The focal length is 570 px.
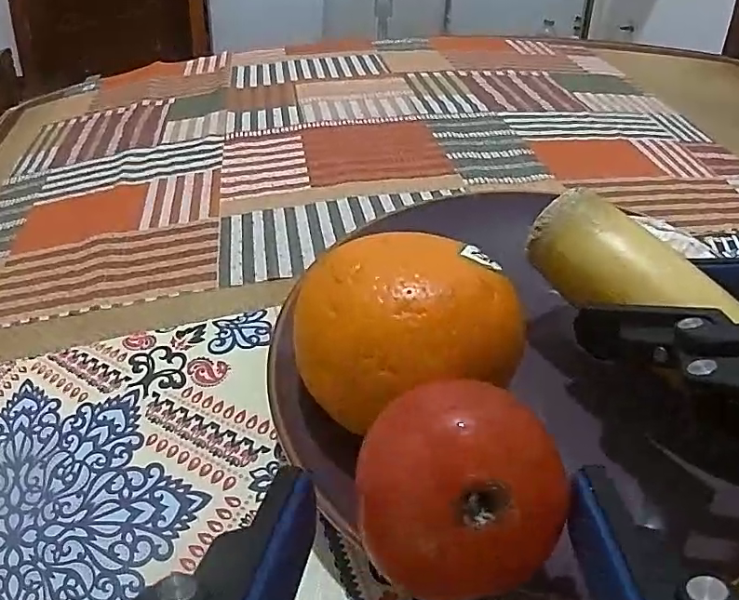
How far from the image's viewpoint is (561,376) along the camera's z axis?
0.19 meters

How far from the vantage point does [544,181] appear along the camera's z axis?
0.69 m

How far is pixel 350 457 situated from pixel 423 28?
1662 mm

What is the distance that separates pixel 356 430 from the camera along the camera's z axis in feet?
0.50

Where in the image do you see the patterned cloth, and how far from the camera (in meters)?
(6, 506), 0.167 meters

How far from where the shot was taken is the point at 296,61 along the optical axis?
104.8cm

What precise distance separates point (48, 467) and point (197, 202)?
0.52 metres

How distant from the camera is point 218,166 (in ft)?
2.39

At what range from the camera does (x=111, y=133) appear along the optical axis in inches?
33.03

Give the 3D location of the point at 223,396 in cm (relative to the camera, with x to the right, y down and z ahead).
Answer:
(-5.4, 3.5, 20.4)

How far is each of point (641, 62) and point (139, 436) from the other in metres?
1.35

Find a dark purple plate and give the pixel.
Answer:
(563,422)

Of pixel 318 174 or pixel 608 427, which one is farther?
pixel 318 174

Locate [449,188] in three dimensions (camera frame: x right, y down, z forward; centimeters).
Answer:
(9.3, -13.4, 67.4)

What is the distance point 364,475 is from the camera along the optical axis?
0.11m

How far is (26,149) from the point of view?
0.84 meters

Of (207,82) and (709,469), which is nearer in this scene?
(709,469)

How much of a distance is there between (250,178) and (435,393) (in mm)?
632

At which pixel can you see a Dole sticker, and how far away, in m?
(479, 259), 0.156 m

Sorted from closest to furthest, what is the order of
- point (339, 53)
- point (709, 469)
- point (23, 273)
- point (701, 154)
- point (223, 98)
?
point (709, 469) < point (23, 273) < point (701, 154) < point (223, 98) < point (339, 53)
